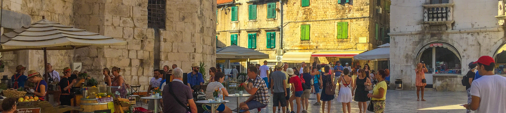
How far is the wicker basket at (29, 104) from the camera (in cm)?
602.7
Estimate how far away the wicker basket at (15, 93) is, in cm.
632.0
